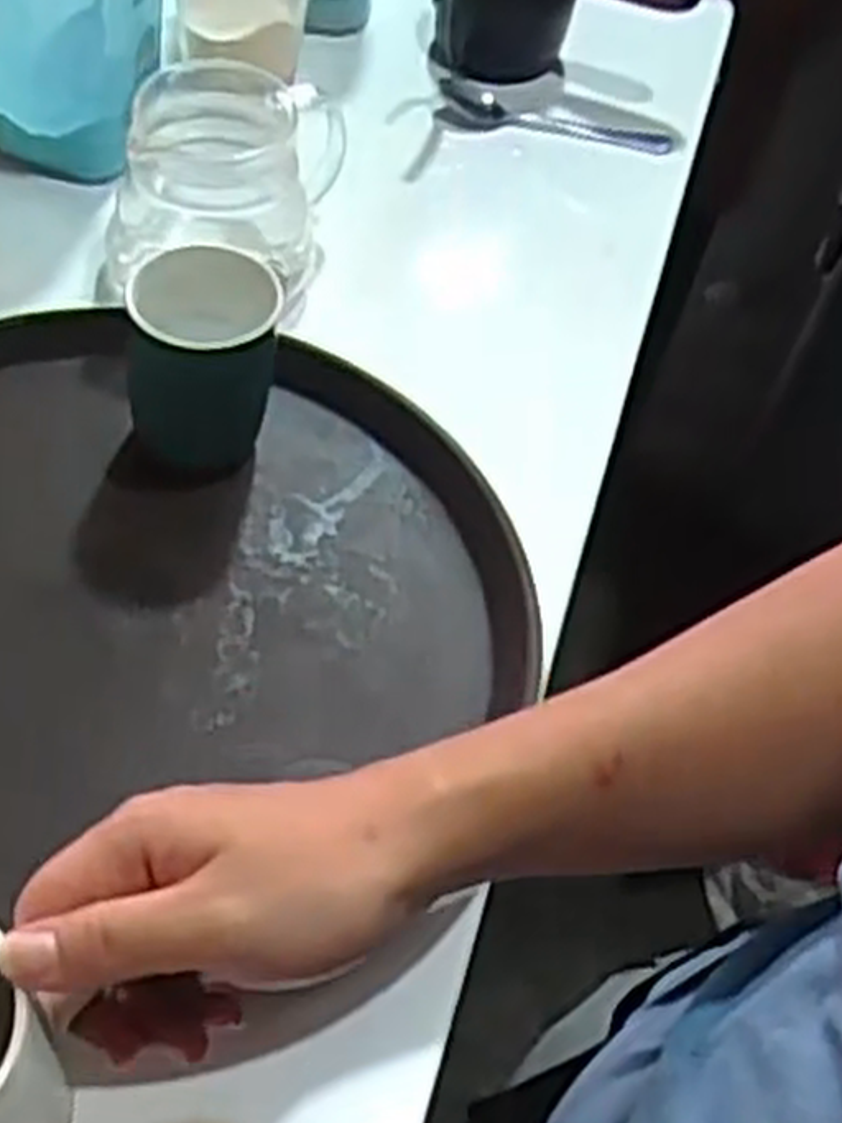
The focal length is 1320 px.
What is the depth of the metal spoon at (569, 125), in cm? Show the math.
Edges: (438, 102), (673, 153)
Real size across the view ≈ 14.0 cm
Size in the image = √((673 − 438)² + (153 − 102)²) = 240 px
Distance = focal length × real size / size in the image = 1320 × 14.0 / 240 = 77.0 cm
